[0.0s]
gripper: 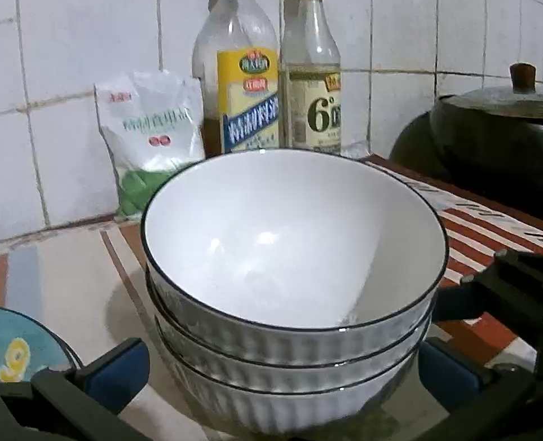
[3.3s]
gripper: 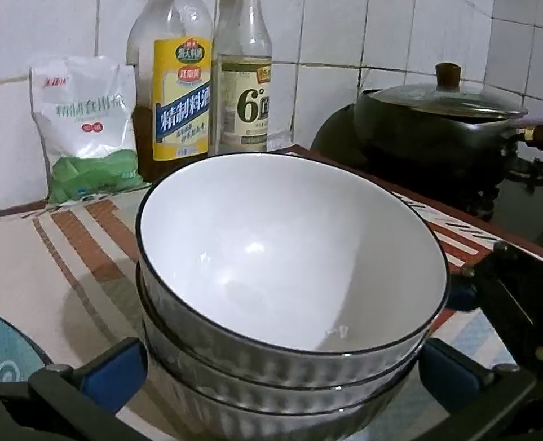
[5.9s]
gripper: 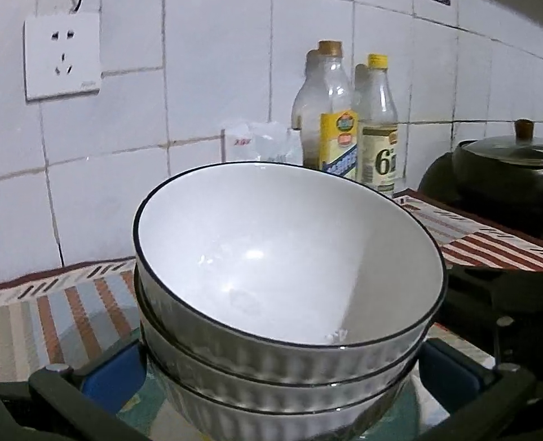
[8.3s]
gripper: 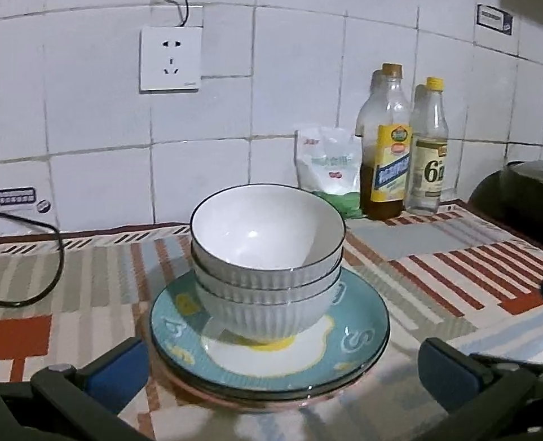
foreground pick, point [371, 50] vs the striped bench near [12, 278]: the striped bench near [12, 278]
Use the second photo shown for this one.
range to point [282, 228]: 21.0 centimetres
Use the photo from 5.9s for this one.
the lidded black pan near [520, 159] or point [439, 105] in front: the lidded black pan near [520, 159]
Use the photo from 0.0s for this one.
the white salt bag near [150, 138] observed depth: 41.5 centimetres
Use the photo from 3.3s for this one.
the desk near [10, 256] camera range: 29.2 centimetres
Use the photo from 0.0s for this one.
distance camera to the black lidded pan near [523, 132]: 42.7 centimetres
